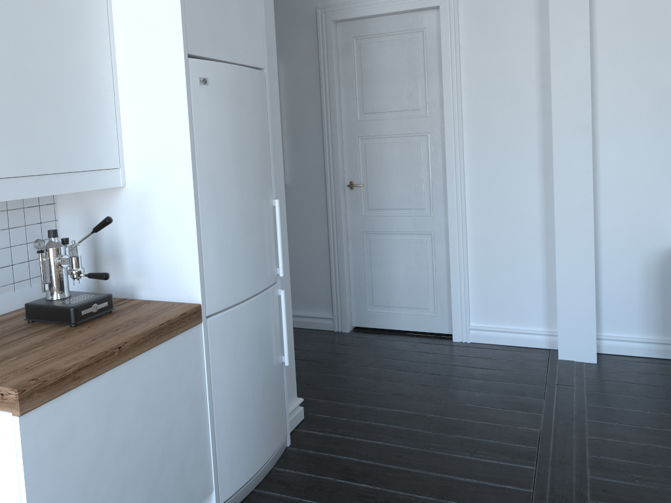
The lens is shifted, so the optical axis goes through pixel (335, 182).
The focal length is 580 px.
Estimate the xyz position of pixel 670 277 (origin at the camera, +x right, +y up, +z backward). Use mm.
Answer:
(2073, -585, -3568)

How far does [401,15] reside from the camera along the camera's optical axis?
4128 millimetres

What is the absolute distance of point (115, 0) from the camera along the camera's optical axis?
7.26 feet

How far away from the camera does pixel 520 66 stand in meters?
3.80

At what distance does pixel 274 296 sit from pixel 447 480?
3.56ft

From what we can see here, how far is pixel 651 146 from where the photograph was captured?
3.55m

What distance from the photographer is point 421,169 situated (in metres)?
4.17

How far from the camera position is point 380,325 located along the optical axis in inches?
173

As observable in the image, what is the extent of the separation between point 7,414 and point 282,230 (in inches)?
63.4

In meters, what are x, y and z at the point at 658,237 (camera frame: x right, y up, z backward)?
(2.00, -0.34, -3.58)

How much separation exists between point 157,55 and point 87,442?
4.34 feet

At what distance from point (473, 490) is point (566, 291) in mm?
1633

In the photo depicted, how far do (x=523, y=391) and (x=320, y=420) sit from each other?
3.82ft

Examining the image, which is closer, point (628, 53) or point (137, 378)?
point (137, 378)

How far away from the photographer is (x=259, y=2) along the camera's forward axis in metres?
2.63

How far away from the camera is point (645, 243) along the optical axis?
361 centimetres

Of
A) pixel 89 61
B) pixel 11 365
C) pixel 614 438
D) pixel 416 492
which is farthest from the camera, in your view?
pixel 614 438

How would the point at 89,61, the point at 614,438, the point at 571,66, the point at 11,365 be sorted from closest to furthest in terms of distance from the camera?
the point at 11,365 < the point at 89,61 < the point at 614,438 < the point at 571,66

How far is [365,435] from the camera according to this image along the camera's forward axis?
2865mm

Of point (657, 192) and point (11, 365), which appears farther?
point (657, 192)

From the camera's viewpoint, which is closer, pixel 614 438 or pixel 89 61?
pixel 89 61

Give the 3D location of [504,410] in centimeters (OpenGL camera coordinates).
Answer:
(89, -120, -305)

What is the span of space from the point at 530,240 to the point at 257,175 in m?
2.16
